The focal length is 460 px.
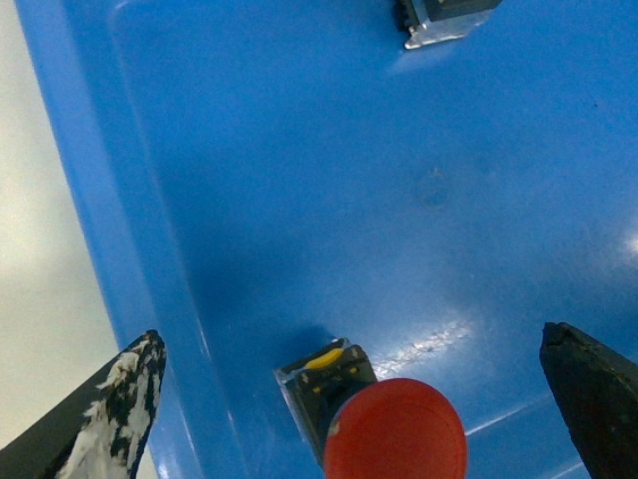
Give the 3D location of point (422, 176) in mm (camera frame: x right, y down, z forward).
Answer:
(46, -28, 203)

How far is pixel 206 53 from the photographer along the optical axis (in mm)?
183

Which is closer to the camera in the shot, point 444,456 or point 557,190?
point 444,456

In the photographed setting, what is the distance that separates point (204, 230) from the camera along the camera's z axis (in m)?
0.177

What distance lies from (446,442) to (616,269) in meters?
0.165

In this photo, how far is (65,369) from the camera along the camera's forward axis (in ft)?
0.538

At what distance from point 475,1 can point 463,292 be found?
0.391 ft

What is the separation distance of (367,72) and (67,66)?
117mm

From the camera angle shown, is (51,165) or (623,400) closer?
(623,400)

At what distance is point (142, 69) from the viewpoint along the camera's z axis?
17.6 centimetres

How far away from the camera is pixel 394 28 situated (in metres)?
0.204

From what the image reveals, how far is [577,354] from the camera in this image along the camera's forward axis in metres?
0.092

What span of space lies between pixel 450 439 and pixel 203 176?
126 millimetres

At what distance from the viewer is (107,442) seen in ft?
0.250

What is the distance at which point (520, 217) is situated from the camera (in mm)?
215

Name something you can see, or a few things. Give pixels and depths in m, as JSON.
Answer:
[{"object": "red button", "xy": [393, 440], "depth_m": 0.113}]

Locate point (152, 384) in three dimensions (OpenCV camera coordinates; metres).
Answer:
(-0.034, 0.030, 0.093)

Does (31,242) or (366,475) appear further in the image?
(31,242)
